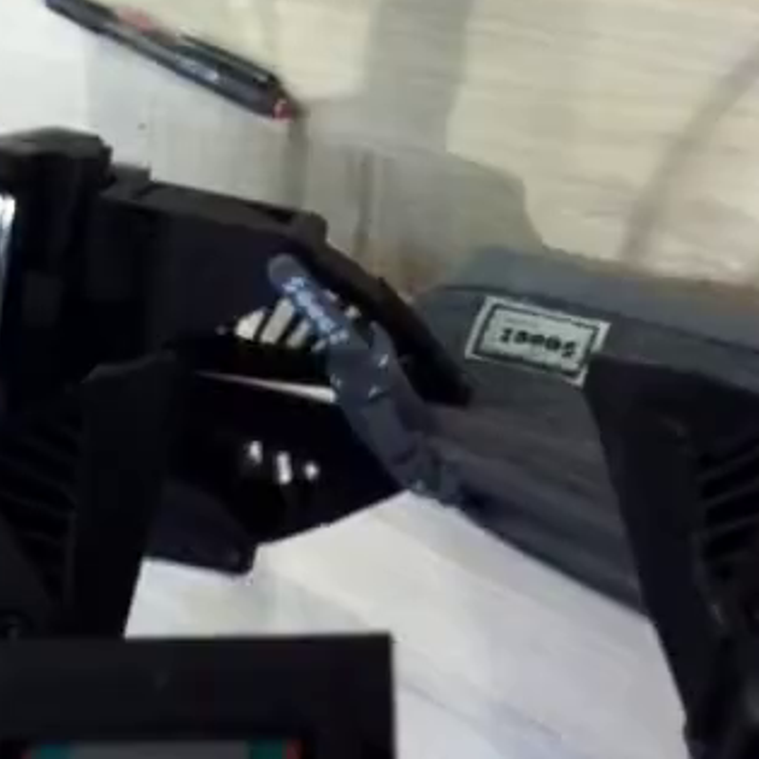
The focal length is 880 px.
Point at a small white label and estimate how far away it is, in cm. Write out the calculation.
Position in the image: (526, 336)
Edge pixels: (476, 324), (591, 352)
Apparent size = √((591 − 476)² + (352 − 324)²) = 118 px
Real size ≈ 3.3 cm
Distance = focal length × real size ÷ apparent size = 880 × 3.3 ÷ 118 = 24.6 cm
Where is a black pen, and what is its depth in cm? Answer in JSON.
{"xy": [193, 59], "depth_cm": 33.5}
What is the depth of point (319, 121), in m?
0.321
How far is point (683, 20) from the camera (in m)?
0.250
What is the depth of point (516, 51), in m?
0.277
